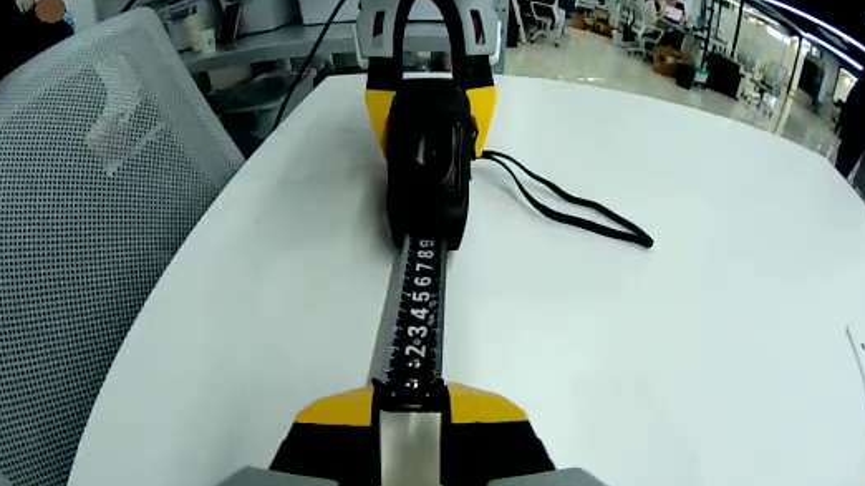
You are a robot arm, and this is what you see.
If you stretched a string from the strap near (635, 236) straight to the blade near (406, 383), how long would it be? Roughly is fine. 0.19 m
Which is closer: the blade, the strap? the blade
